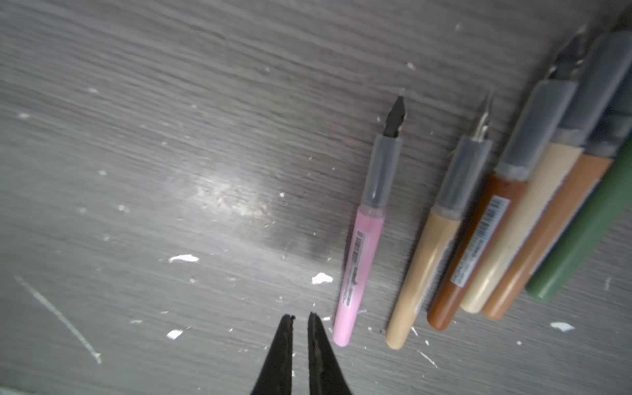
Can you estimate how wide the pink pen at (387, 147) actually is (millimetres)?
12 millimetres
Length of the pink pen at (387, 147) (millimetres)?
126 millimetres
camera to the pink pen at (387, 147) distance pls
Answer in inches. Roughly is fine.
3 inches
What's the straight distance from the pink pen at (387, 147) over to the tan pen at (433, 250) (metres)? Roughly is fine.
0.05 metres
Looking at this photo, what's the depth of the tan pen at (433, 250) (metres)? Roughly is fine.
0.10 metres
